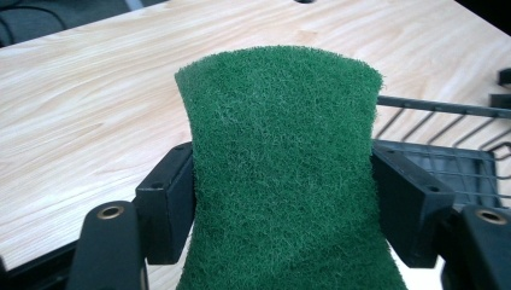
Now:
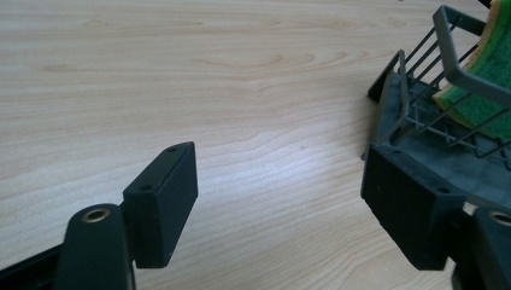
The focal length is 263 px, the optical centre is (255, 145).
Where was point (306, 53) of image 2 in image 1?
hidden
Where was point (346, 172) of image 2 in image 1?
hidden
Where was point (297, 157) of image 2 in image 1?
hidden
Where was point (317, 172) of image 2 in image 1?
hidden
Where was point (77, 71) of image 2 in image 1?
out of view
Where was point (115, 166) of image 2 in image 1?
out of view
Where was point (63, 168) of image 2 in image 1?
out of view
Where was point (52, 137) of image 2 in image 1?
out of view
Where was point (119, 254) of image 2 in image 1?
on the gripper
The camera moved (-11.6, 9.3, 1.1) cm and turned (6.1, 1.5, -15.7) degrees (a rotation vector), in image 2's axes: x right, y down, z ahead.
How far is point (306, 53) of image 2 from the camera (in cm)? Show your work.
Same point in image 1: hidden, so can't triangulate
Depth by eye ≈ 30.4 cm
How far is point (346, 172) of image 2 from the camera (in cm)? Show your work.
Same point in image 1: hidden, so can't triangulate
Depth by eye ≈ 22.6 cm
